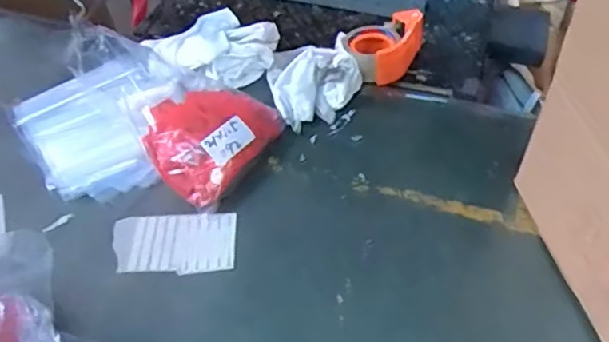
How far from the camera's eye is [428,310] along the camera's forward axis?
25.83 inches

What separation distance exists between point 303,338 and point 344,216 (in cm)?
16.2

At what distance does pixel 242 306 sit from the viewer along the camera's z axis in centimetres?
67.0

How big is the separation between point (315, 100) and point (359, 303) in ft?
1.036

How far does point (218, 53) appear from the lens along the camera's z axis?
87.9 cm

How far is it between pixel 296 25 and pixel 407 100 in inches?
10.14

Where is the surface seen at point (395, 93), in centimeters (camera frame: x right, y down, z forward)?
(13.9, -12.0, 90.8)

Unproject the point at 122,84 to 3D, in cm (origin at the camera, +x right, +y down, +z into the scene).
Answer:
(-26.9, -12.8, 87.5)

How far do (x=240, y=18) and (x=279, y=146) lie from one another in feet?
1.079

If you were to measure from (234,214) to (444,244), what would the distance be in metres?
0.263

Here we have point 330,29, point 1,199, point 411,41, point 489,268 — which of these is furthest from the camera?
point 330,29

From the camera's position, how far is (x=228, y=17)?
1.041 m

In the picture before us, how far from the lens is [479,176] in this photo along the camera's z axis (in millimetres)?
801

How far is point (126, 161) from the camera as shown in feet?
2.678

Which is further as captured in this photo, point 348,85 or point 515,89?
point 515,89

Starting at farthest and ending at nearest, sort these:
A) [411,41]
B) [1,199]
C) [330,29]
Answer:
[330,29]
[411,41]
[1,199]

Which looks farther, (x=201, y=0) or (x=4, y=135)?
(x=201, y=0)

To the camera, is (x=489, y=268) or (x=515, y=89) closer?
(x=489, y=268)

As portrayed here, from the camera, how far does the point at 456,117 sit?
849 mm

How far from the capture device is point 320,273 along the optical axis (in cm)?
68.5

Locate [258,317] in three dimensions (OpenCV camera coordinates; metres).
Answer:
(-0.052, 0.165, 0.665)

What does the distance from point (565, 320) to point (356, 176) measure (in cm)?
29.7

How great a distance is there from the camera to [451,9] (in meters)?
1.030
